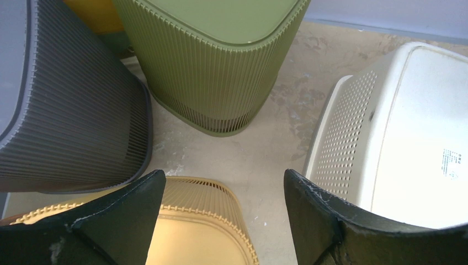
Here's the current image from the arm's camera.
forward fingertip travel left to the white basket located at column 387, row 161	105 mm
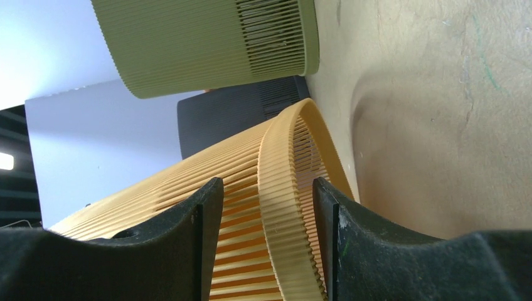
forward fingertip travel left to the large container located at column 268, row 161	5 mm
